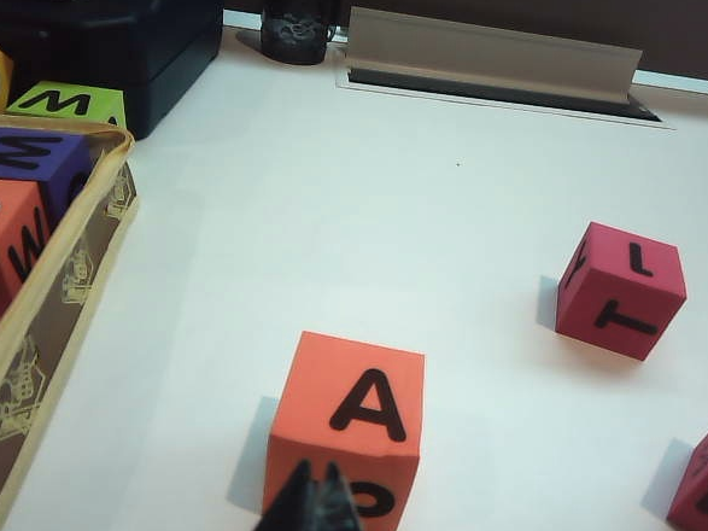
Of the two, the spot at pixel (530, 10) and the spot at pixel (138, 105), which is closest to the camera?
Answer:
It looks like the spot at pixel (138, 105) is nearer.
Estimate depth: the spot at pixel (439, 479).
Answer:
Depth: 9.1 inches.
Does the spot at pixel (620, 373) fall at a range of less than 5.5 inches from the camera? Write 1 for yes and 0 for no.
Answer:
0
Is the spot at pixel (519, 233) or is the spot at pixel (208, 529) the farther one from the camera?
Answer:
The spot at pixel (519, 233), by depth.
